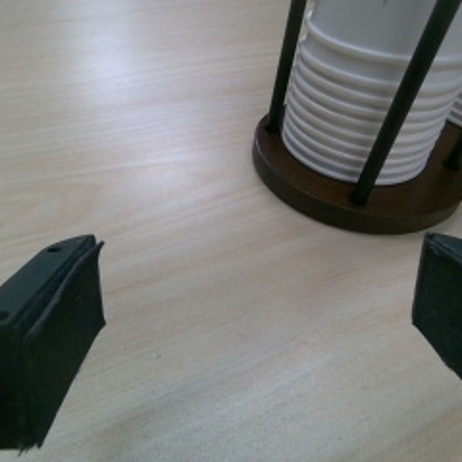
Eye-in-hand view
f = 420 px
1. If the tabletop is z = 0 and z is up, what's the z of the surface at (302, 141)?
Its height is 2.3 cm.
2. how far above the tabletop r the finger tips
The tips are 3.9 cm up.
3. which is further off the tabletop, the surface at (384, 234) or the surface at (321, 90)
It's the surface at (321, 90).
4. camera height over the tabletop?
It's 12.0 cm up.
